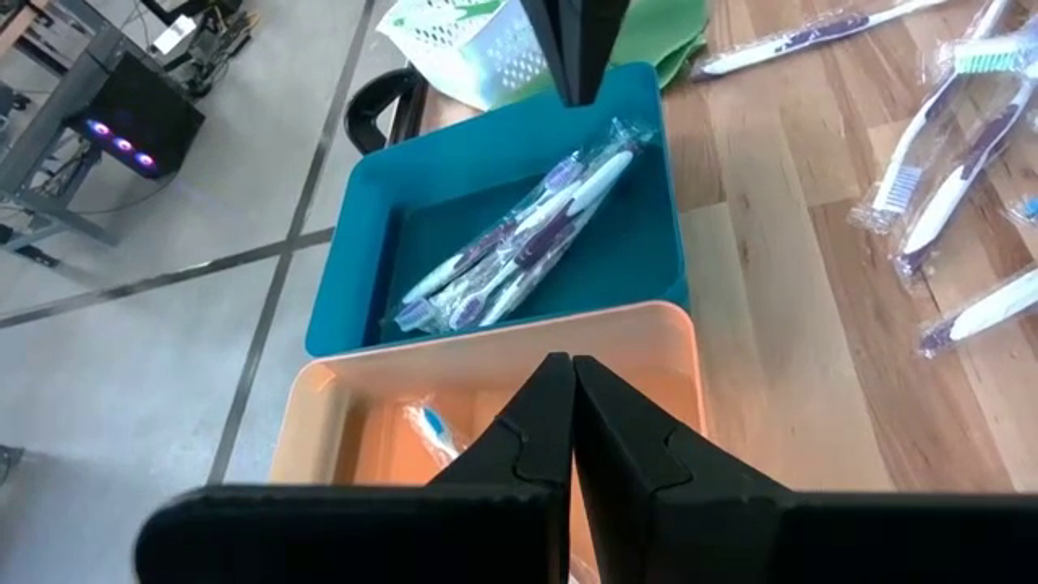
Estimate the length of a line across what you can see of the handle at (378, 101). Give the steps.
Physical span ≈ 9.1 cm
Endpoints: (355, 145), (396, 70)
Span in the image = √((396 - 355)² + (145 - 70)²) = 85 px
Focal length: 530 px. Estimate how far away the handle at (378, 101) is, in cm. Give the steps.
Distance = focal length × physical span / span in the image = 530 × 9.1 / 85 = 56.7 cm
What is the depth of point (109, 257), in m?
3.041
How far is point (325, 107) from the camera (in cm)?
275.7
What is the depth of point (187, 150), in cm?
329.1
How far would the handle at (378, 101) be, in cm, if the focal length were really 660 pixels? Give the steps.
Distance = focal length × physical span / span in the image = 660 × 9.1 / 85 = 70.7 cm
